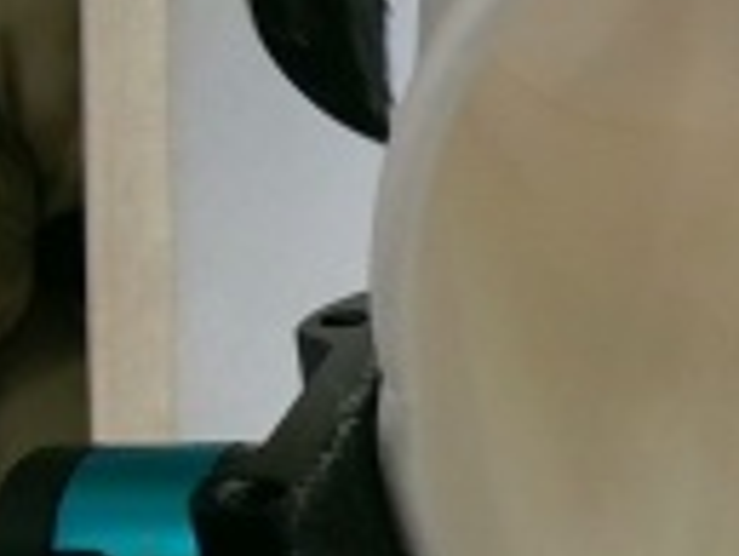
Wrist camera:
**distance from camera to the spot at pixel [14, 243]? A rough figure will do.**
approximately 35 centimeters

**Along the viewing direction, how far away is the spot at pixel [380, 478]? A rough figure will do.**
approximately 9 centimeters

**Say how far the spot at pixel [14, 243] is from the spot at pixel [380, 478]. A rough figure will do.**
approximately 28 centimeters

